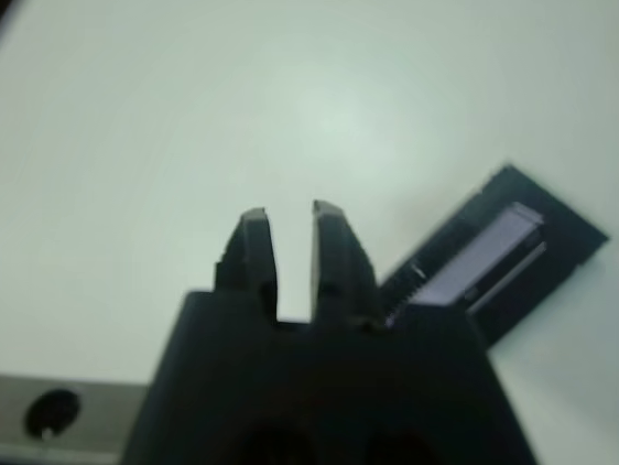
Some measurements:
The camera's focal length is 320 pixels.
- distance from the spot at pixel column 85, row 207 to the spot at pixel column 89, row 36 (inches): 7
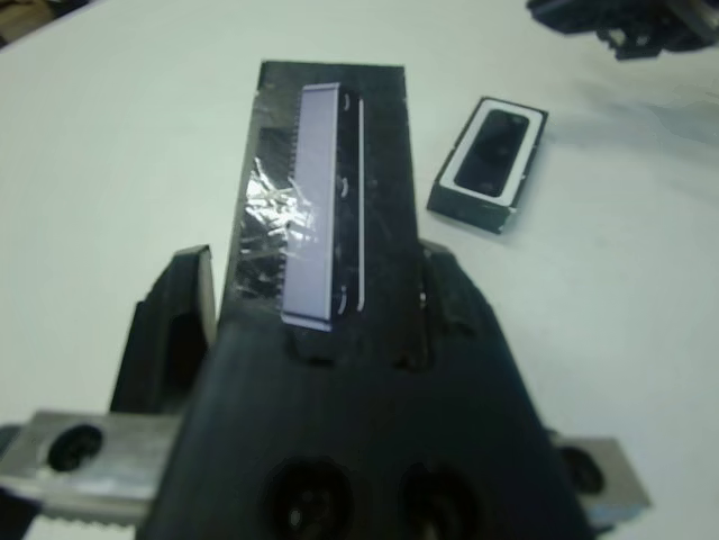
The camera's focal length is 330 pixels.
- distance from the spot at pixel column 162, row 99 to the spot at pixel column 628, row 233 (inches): 15
